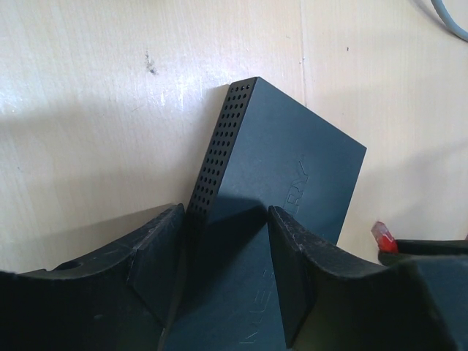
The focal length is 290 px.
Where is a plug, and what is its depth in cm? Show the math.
Pixel: (384, 237)
Endpoints: (376, 222), (391, 252)
Size in pixels = √((391 - 376)² + (252 - 222)²) = 34 px
Real size ≈ 3.0 cm
Distance = focal length · real size / size in pixels = 290 · 3.0 / 34 = 25.6 cm
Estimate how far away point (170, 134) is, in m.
0.14
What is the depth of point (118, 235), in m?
0.14
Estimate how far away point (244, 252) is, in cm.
14.8
